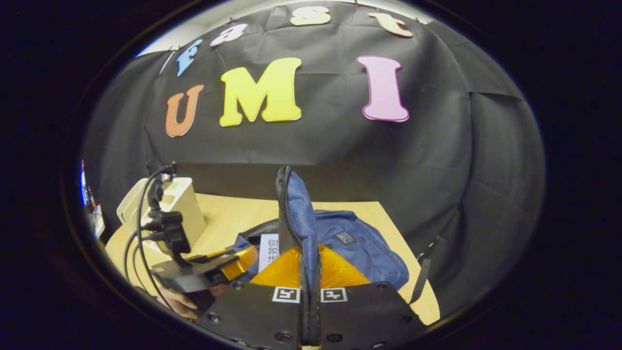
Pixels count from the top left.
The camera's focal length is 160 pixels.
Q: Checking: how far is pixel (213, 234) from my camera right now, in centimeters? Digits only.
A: 45.1
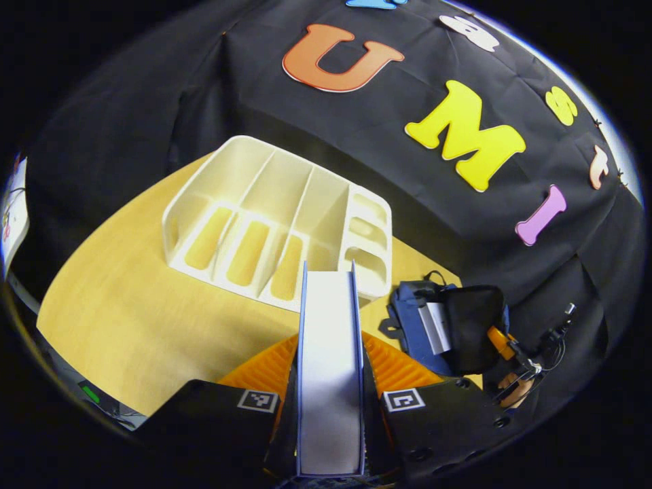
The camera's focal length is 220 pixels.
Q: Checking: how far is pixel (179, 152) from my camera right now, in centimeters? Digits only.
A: 61.5
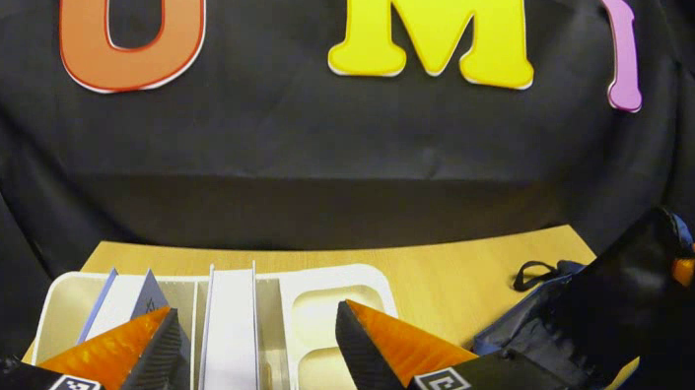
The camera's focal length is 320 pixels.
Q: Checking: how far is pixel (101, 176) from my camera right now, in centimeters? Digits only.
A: 41.4
